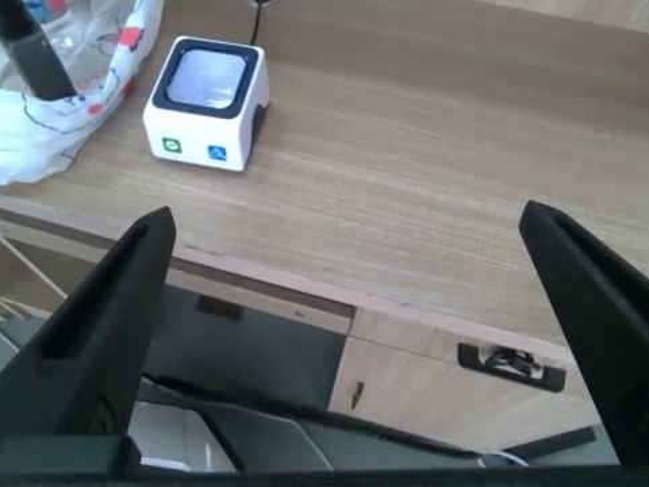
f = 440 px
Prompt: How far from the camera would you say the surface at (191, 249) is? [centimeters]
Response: around 39.7 centimeters

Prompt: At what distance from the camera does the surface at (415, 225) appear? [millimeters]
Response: around 424 millimeters

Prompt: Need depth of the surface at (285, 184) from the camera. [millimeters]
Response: around 438 millimeters

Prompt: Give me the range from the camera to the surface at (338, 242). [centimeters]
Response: around 40.8 centimeters

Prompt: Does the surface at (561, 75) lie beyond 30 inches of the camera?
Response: no

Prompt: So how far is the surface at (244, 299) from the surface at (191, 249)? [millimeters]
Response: around 126 millimeters

